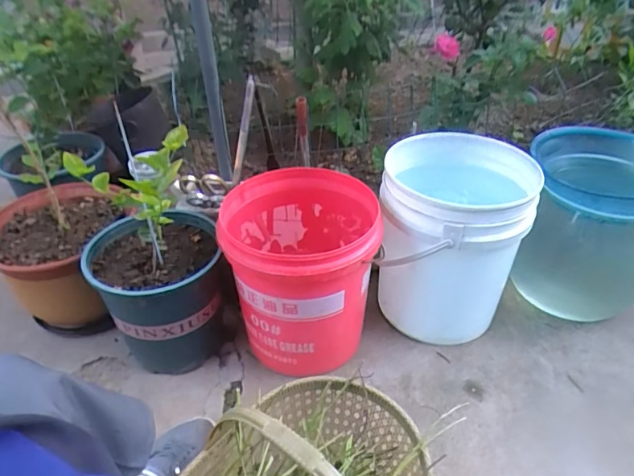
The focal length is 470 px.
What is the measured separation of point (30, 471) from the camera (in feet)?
0.935

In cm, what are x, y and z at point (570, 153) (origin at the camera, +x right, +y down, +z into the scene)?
(57.9, -19.2, 106.5)

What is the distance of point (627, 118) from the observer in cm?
144.5

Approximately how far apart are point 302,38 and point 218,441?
1.189 meters

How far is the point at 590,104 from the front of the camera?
4.776 feet

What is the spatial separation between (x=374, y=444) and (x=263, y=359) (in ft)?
0.990

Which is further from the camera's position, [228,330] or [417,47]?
[417,47]

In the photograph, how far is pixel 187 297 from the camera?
2.734 feet

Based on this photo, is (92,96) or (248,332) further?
(92,96)

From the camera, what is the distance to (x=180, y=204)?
1.014 m

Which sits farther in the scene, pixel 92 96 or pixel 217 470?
pixel 92 96

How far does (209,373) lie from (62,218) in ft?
1.624

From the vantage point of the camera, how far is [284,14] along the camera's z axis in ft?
7.075

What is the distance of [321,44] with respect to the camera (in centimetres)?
146.3

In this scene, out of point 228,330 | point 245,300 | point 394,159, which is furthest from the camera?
point 228,330

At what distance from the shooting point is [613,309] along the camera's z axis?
3.355 ft

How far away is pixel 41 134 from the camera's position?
1213 millimetres

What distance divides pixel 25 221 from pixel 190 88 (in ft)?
2.107

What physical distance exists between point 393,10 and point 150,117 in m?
0.716

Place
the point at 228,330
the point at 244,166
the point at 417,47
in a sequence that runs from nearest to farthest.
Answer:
the point at 228,330, the point at 244,166, the point at 417,47

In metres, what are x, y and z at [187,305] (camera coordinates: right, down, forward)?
(-0.235, 0.122, 0.851)

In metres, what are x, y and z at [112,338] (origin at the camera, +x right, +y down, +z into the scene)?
(-0.465, 0.229, 1.060)

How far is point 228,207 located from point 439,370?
0.545m
